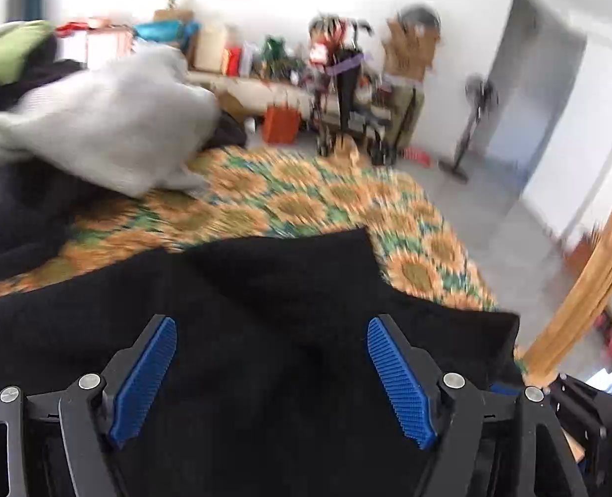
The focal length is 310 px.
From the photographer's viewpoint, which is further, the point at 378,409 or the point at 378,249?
the point at 378,249

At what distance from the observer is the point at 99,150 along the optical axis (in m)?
0.209

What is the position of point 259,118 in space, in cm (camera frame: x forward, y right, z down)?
(208.8, -32.4, -96.2)

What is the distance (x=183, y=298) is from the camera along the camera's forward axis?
17.6 cm

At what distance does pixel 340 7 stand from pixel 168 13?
1337 mm

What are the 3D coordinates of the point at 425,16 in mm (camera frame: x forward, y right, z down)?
(1832, 1056, -1881)

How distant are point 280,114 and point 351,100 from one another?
490 mm

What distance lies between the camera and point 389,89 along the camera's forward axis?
87.30 inches

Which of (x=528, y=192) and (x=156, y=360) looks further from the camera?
(x=528, y=192)

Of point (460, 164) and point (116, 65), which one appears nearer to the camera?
point (116, 65)

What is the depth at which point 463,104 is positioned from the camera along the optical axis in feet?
8.238

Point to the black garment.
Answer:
(275, 294)

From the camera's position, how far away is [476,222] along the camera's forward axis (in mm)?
2111

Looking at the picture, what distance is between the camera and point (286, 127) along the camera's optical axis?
1978 millimetres

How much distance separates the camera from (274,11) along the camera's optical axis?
6.001 feet

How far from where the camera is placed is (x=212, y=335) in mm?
172

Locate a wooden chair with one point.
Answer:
(592, 289)

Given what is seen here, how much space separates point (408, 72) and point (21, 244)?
8.866 feet

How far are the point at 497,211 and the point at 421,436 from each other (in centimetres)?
296.4
